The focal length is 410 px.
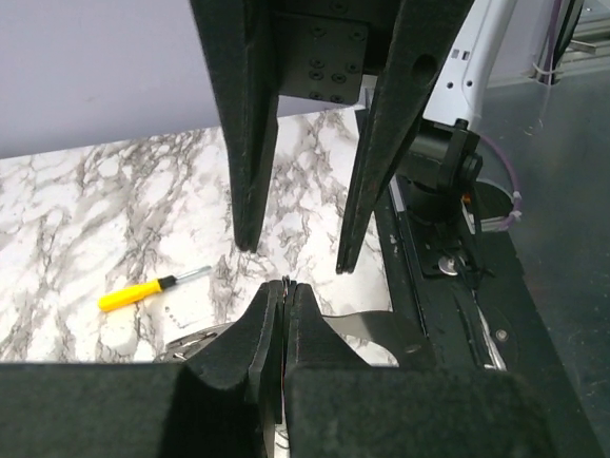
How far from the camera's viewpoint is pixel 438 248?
1.665ft

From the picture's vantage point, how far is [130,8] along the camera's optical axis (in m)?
0.63

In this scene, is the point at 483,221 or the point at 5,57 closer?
the point at 483,221

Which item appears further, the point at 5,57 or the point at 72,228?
the point at 5,57

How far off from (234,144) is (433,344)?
364 mm

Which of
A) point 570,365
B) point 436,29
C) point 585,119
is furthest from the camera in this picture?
point 585,119

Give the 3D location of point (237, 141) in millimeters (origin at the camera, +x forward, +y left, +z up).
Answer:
(148, 24, 31)

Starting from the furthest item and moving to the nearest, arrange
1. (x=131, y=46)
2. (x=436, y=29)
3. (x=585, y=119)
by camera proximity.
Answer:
(x=131, y=46) → (x=585, y=119) → (x=436, y=29)

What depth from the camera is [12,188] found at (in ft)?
2.37

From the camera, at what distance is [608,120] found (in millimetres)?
618

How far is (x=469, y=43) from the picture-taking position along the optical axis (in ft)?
1.32

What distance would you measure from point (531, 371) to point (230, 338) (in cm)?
41.1

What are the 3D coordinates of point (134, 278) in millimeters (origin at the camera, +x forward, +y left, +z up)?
(551, 229, -66)

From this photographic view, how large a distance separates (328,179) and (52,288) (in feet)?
1.36

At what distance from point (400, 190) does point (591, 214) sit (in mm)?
238

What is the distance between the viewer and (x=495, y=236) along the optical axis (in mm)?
511

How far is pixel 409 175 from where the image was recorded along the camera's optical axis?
459 millimetres

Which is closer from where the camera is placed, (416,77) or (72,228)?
(416,77)

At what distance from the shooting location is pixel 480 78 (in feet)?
1.34

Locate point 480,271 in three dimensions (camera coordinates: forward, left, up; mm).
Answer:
(478, -205, -50)

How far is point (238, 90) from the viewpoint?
140 mm

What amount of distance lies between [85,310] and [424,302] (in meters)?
0.42

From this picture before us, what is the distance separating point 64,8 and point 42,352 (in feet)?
1.63
